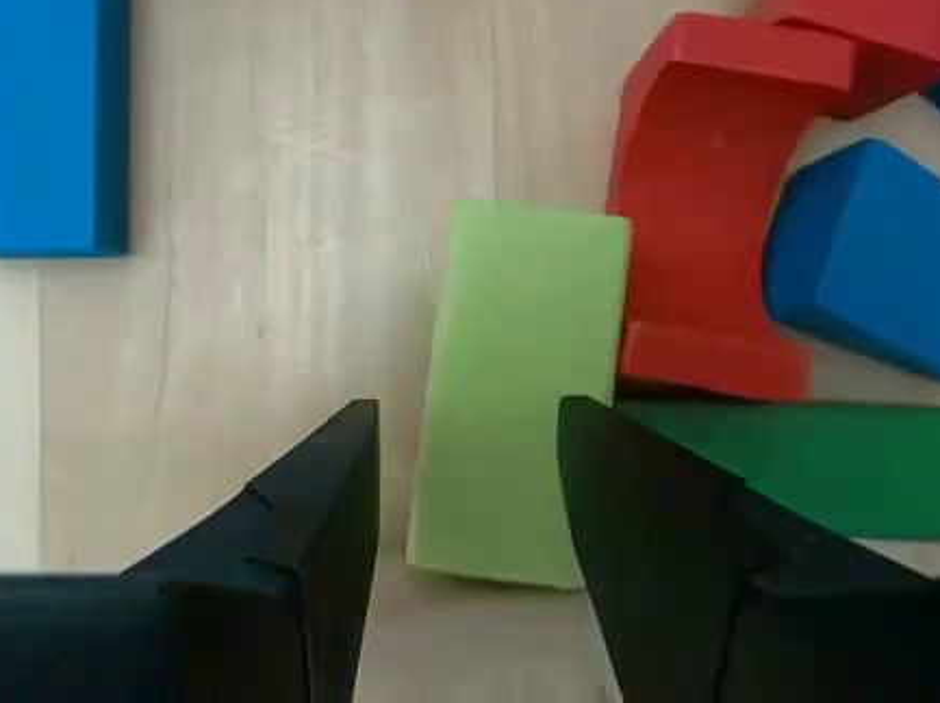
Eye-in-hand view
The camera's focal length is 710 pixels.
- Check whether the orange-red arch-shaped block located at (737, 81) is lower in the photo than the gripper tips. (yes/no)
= No.
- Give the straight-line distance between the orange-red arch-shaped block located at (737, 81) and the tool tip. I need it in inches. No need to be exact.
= 3
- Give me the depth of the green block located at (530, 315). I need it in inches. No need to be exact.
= 4
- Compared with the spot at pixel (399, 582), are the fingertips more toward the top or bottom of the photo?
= Top.
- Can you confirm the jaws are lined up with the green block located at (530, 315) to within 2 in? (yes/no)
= Yes.
